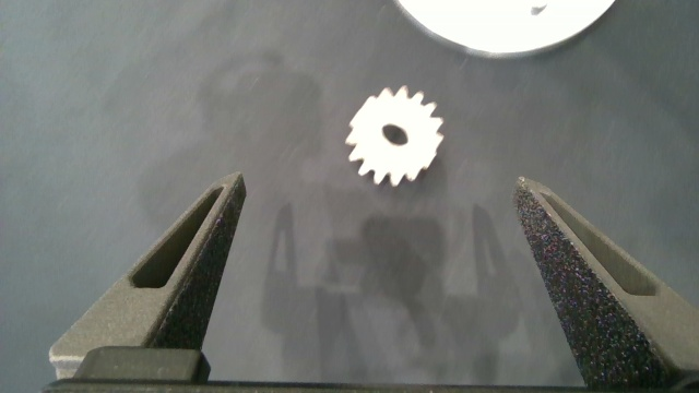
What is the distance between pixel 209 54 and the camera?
200mm

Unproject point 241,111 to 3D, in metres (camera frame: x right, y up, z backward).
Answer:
(-0.060, 0.047, -0.196)

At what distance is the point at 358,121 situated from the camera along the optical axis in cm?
16.9

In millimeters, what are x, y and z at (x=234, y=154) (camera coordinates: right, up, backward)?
(-63, 23, -194)

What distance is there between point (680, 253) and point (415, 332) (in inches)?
5.74

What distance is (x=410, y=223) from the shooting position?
189mm

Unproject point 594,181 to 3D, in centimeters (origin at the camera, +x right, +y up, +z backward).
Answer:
(13.2, 0.8, -18.9)

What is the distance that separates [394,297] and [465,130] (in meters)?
0.098

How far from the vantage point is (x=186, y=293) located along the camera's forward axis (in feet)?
0.259

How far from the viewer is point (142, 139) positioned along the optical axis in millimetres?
196

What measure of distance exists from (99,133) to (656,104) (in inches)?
12.16

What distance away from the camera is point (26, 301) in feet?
0.619

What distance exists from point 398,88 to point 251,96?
81mm

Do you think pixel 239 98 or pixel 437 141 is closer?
pixel 437 141

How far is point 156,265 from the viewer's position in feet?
0.278

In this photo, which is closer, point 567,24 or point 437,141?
point 437,141

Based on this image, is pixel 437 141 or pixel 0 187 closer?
pixel 437 141

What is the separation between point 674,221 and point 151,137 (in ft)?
0.940

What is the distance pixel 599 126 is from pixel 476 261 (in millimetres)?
101

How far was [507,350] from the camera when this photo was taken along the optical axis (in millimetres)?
181

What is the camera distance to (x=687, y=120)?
19.1 centimetres
